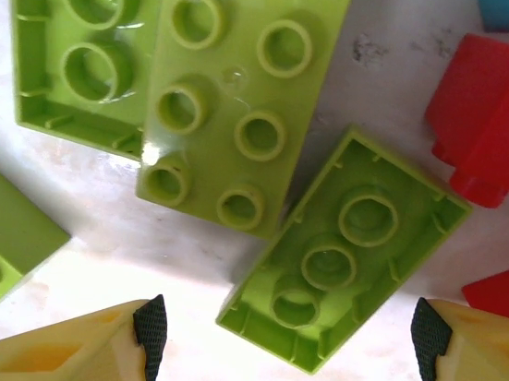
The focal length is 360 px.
If a text caption were centered exactly between the upside-down light green lego at 345,245 and the studs-up green brick at 244,84, on which side of the caption would the upside-down light green lego at 345,245 be: left or right?
A) right
B) left
A)
If the studs-up green brick at 244,84 and the upside-down light green lego at 345,245 were packed into a tray keeping their left-to-right order from the photo, which end would the upside-down light green lego at 345,245 go in, right or left?
A) left
B) right
B)
